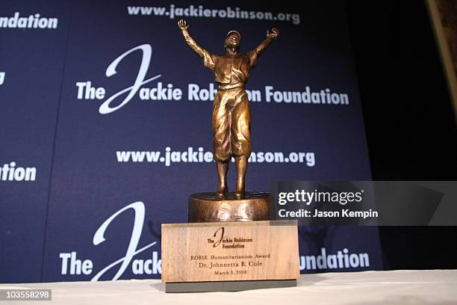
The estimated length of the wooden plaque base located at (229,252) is 17.6 cm.
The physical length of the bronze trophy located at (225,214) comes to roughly 33.5 cm.
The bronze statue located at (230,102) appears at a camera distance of 69.9 cm.
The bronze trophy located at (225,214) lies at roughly 64.6 cm from the camera.
